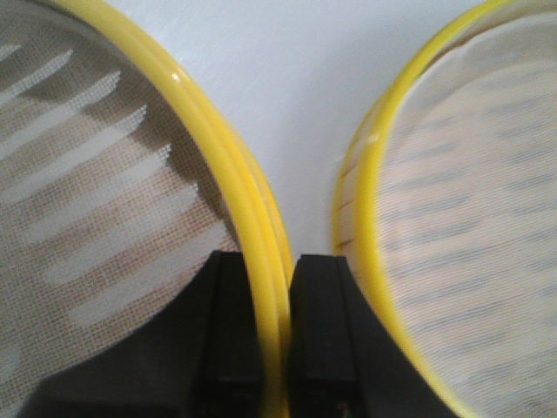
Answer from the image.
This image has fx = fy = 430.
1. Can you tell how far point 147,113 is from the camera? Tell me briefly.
15.9 cm.
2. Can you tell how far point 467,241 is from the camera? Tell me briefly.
22.1 cm.
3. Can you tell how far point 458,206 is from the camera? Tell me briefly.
22.4 cm.
